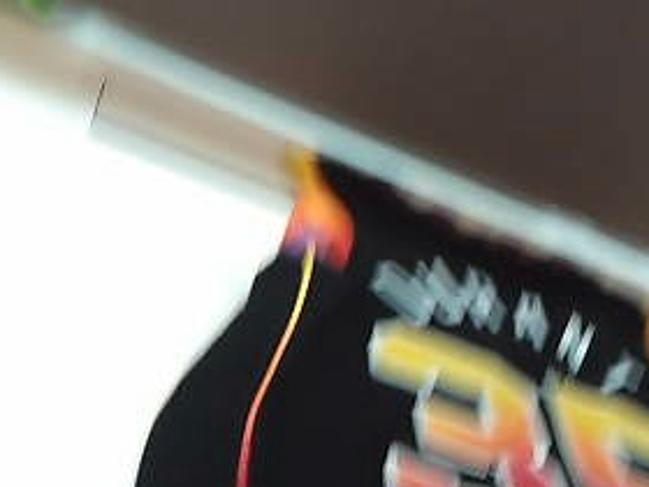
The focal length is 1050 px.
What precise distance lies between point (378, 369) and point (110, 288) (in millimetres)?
143

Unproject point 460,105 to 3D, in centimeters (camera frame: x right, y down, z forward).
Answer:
(9.7, -9.8, 76.8)

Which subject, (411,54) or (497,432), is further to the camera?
(411,54)

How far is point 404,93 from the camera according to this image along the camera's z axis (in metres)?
0.763

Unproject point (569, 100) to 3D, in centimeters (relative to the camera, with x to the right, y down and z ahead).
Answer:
(17.4, -10.1, 76.7)

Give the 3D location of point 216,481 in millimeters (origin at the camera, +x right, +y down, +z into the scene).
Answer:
(-42, 92, 401)

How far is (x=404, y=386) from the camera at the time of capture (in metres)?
0.532

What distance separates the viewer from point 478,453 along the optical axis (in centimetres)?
51.1

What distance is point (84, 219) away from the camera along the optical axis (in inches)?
20.87

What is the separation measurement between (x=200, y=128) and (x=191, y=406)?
0.302m

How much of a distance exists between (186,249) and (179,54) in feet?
0.769

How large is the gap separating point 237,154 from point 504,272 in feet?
0.653

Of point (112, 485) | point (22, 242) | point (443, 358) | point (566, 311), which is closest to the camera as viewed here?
point (112, 485)

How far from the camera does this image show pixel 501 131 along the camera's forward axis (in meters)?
0.779

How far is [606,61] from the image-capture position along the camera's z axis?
2.464 ft

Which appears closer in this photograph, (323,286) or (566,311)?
(323,286)

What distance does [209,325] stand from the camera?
500 millimetres

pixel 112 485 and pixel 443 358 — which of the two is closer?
pixel 112 485

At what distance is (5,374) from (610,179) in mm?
535

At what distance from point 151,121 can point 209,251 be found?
14.5 cm

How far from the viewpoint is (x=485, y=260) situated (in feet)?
2.392

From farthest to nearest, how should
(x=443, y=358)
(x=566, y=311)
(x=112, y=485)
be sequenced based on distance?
(x=566, y=311) > (x=443, y=358) > (x=112, y=485)

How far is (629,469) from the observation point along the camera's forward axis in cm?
56.9
